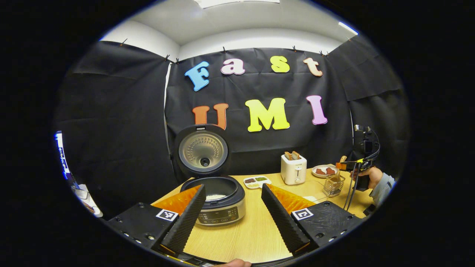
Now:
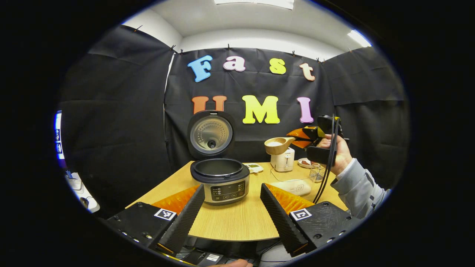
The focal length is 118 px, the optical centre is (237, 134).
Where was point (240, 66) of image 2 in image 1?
[239, 69]
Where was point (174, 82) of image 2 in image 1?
[173, 93]
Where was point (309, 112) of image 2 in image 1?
[322, 112]
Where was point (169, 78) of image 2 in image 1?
[168, 90]
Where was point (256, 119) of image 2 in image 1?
[263, 126]
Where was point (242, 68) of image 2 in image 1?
[242, 70]
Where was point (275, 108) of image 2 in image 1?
[283, 111]
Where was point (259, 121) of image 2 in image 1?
[267, 127]
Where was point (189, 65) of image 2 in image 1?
[186, 74]
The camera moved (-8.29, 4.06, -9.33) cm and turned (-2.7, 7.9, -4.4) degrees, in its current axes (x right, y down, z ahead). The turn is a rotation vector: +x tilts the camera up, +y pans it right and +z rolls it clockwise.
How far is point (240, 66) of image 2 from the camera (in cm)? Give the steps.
Same point in image 1: (239, 69)
Lens distortion: too large to triangulate
Depth by eye ≈ 97.1 cm
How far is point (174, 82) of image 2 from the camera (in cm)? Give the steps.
Same point in image 1: (173, 93)
Lens distortion: too large to triangulate
Depth by eye ≈ 93.7 cm
